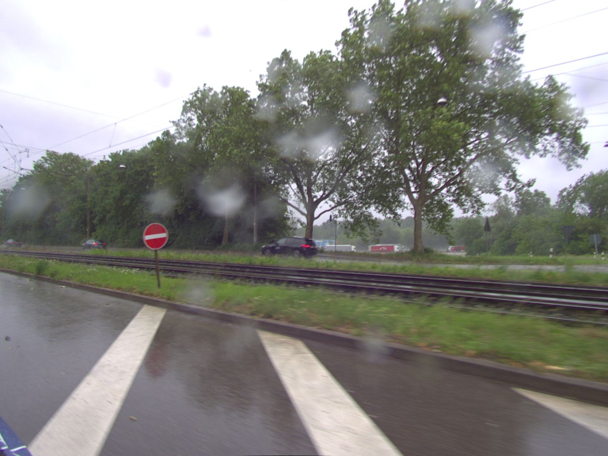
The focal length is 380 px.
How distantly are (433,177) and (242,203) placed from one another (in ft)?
63.3

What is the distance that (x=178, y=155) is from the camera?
3834 centimetres

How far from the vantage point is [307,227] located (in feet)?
141

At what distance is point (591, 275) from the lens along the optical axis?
413 inches

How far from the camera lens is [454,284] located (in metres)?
11.3

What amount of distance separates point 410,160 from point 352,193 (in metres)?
11.4

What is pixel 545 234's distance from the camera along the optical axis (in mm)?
80878

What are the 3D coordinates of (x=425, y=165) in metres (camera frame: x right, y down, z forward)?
(9.15, -4.59, 29.08)

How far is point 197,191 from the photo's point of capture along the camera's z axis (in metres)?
46.2

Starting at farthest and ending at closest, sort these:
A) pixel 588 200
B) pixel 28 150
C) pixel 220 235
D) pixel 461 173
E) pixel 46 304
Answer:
pixel 588 200, pixel 220 235, pixel 461 173, pixel 28 150, pixel 46 304

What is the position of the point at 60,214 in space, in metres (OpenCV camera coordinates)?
(-43.70, -2.43, 66.39)

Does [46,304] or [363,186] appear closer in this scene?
[46,304]

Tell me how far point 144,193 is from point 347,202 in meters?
33.6

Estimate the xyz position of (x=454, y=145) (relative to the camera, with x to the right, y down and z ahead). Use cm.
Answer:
(976, -523, 2508)

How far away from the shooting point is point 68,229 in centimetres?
6598

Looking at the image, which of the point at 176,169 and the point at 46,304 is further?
the point at 176,169

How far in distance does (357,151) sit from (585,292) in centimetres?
2753

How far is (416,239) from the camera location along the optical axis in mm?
30115

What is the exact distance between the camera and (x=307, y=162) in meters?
27.4

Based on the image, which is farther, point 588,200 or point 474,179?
point 588,200

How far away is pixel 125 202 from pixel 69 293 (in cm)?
4456

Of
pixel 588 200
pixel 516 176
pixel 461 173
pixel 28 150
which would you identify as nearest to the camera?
pixel 28 150

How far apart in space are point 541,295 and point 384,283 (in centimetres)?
377
